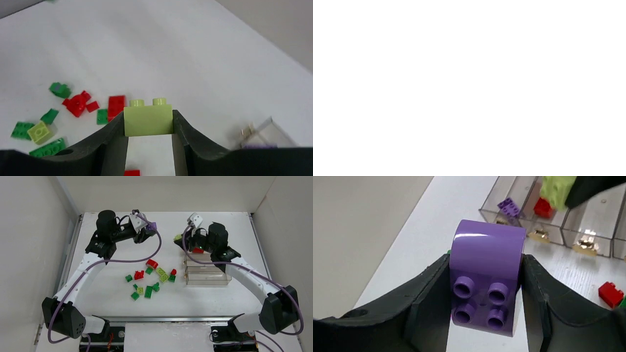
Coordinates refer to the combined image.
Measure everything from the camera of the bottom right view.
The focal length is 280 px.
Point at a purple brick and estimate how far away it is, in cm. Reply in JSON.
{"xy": [485, 276], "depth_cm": 12.3}
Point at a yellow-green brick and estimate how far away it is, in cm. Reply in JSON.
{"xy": [558, 186], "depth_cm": 23.4}
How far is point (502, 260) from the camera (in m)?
0.121
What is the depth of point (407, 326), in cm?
7.2
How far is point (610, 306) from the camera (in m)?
0.418
